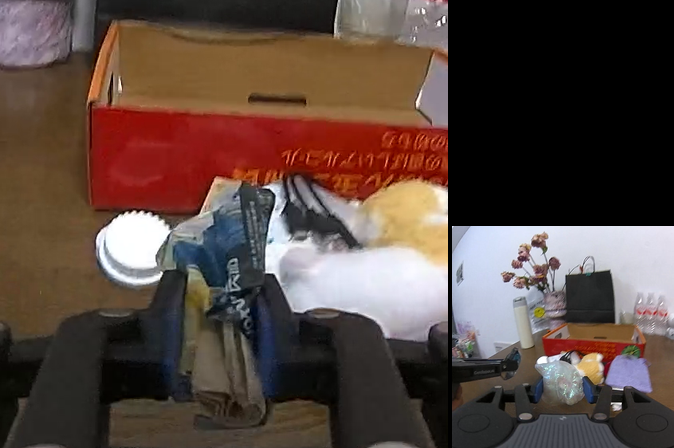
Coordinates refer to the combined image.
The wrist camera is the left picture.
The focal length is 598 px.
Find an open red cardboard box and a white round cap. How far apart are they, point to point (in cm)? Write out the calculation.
Open red cardboard box: at (303, 156), depth ≈ 36.6 cm
White round cap: at (133, 248), depth ≈ 30.3 cm
Gap across the image ≈ 10.6 cm
Depth gap = 36.6 - 30.3 = 6.3 cm
Distance = √(gap across the image² + depth gap²) = √(10.6² + 6.3²) = 12.3 cm
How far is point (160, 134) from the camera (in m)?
0.350
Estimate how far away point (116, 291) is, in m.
0.300
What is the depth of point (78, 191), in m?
0.395
